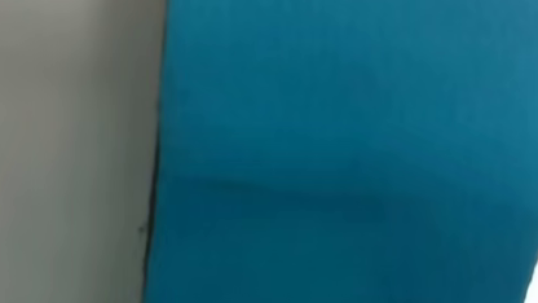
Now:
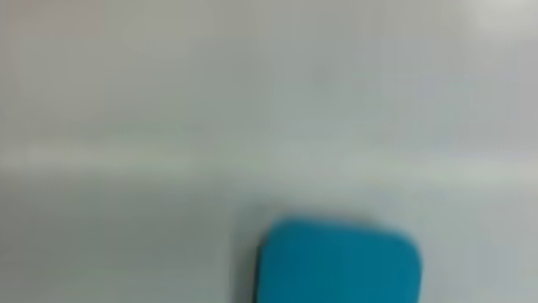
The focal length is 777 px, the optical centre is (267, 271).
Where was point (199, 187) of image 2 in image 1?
out of view
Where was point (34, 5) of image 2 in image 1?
out of view
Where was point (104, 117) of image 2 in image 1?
out of view
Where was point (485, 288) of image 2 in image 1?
out of view
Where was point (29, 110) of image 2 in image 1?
out of view
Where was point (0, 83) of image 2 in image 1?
out of view
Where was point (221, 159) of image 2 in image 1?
out of view
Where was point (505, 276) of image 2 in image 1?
out of view
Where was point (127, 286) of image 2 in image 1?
out of view
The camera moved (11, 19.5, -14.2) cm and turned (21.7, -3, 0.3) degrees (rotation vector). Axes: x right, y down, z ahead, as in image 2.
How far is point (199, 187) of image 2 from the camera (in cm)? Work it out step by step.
In image 1: out of view, so can't triangulate
Estimated depth ≈ 23.9 cm
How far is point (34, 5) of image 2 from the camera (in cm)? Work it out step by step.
In image 1: out of view, so can't triangulate
Estimated depth ≈ 22.9 cm
